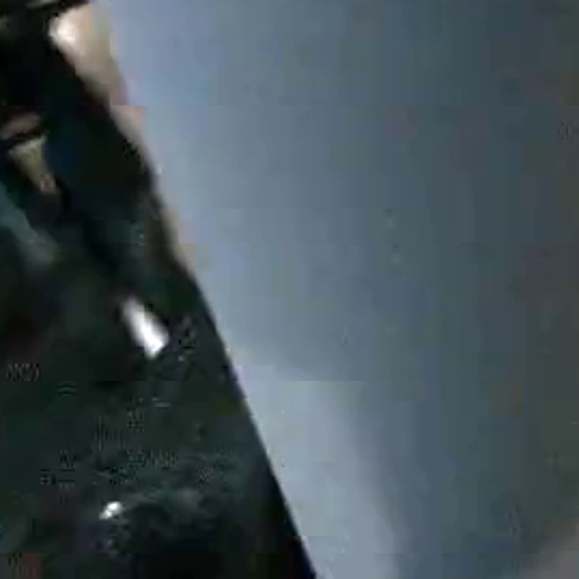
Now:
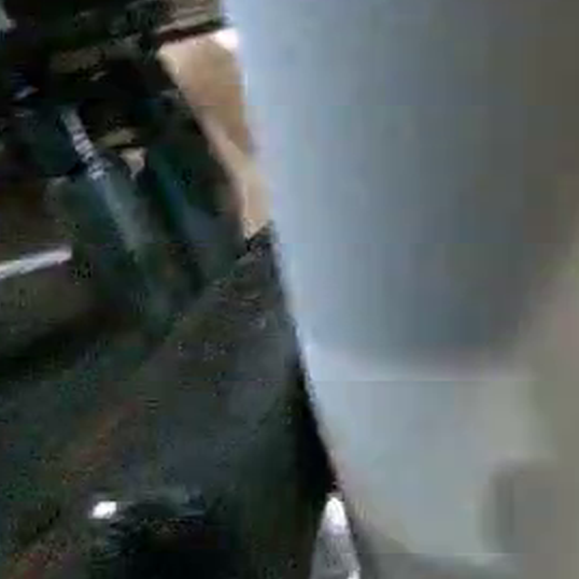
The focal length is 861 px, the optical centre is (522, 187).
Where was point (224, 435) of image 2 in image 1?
on the gripper
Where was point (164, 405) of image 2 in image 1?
on the gripper
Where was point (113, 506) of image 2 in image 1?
on the gripper
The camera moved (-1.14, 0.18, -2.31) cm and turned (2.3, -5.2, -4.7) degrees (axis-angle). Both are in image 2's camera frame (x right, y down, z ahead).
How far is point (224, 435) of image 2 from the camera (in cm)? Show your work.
Same point in image 1: it moves with the camera, so can't triangulate
Depth ~ 6.2 cm
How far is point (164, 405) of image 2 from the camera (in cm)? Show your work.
Same point in image 1: it moves with the camera, so can't triangulate
Depth ~ 6.5 cm
